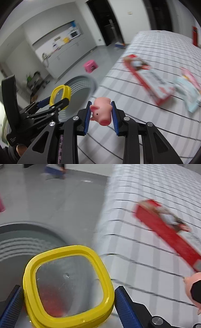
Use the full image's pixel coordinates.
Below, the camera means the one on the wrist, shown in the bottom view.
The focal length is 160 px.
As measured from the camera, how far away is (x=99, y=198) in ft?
6.137

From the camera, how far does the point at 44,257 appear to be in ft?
0.380

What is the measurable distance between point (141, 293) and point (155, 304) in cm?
2.6

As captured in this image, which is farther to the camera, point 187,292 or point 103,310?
point 187,292

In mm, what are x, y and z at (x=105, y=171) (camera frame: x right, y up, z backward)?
(111, 1119, -2272)

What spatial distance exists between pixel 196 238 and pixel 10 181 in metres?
2.437

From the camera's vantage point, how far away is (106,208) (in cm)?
39.9

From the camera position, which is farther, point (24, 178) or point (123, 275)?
point (24, 178)

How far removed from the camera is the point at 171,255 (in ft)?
0.896

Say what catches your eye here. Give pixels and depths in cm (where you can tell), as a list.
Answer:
- long red box (174,233): 27.0 cm
- counter (130,246): 27.2 cm
- yellow lid (68,291)

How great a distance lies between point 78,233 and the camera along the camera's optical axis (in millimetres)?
1391

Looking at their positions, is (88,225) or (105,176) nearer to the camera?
(88,225)

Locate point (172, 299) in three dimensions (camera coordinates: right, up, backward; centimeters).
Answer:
(10.9, -7.6, -21.1)

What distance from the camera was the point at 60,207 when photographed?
1.622 meters

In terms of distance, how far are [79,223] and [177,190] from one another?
1.078 meters

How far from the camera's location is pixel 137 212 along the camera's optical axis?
319mm

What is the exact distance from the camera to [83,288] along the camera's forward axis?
8.59 inches

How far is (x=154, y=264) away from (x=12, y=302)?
0.219 m
